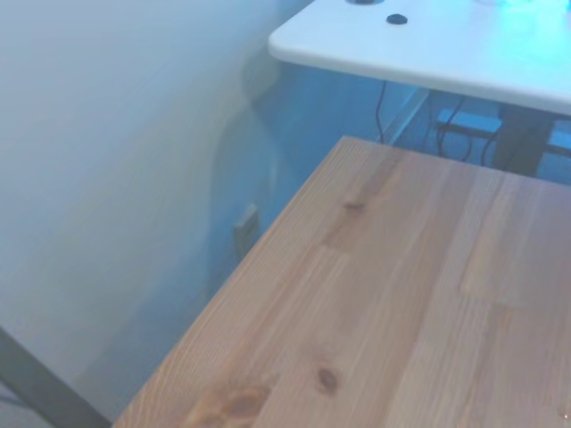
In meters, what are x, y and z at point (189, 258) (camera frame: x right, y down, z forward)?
(-0.154, 0.068, 0.898)

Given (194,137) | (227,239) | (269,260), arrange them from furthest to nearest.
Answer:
(227,239), (194,137), (269,260)

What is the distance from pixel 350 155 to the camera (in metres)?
0.677

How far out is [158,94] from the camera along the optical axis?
0.720 metres

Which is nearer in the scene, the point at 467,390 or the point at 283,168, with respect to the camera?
the point at 467,390

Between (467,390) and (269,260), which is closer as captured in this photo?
(467,390)

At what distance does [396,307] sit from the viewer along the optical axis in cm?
47.3

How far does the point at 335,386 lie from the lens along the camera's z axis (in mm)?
413

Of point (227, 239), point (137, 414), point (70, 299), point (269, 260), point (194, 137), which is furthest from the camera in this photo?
point (227, 239)

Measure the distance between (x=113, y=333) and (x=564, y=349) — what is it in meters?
0.570

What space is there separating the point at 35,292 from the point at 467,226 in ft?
1.562

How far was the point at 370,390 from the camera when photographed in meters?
0.409

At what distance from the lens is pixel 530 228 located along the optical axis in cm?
54.9

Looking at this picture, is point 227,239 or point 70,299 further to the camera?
point 227,239

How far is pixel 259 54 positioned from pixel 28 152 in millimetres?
457

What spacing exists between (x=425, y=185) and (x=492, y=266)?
139 millimetres

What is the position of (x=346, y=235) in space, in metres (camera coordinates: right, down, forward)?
(0.064, 0.019, 0.553)

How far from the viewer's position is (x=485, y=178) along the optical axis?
623 mm

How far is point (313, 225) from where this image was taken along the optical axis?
1.866ft

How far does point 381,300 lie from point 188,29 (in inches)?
18.32

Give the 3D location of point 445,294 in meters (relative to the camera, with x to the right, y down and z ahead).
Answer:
(0.142, 0.068, 0.483)

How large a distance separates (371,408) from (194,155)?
531 mm

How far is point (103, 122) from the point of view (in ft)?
2.133
